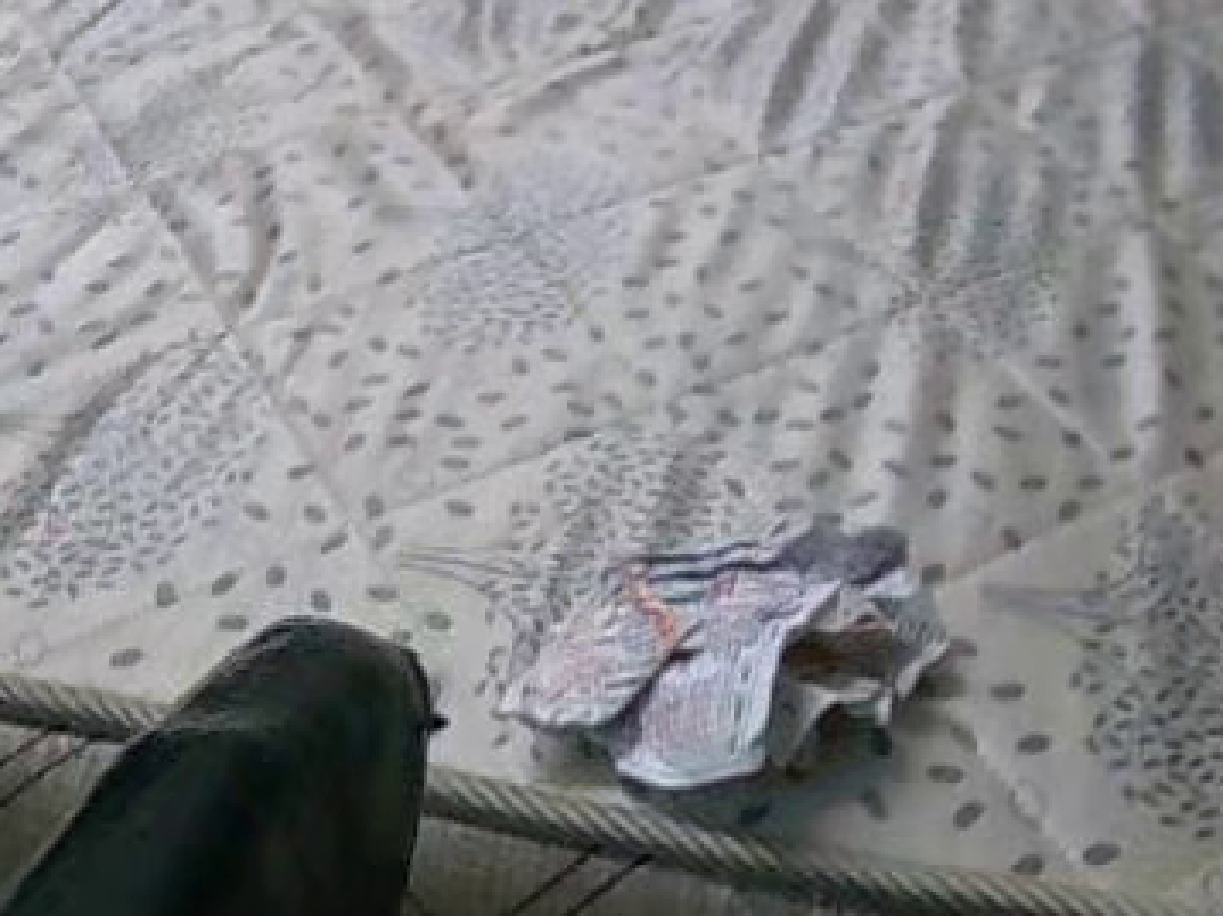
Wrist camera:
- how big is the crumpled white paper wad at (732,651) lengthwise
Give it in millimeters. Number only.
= 107
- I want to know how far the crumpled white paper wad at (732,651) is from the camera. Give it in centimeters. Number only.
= 32.0
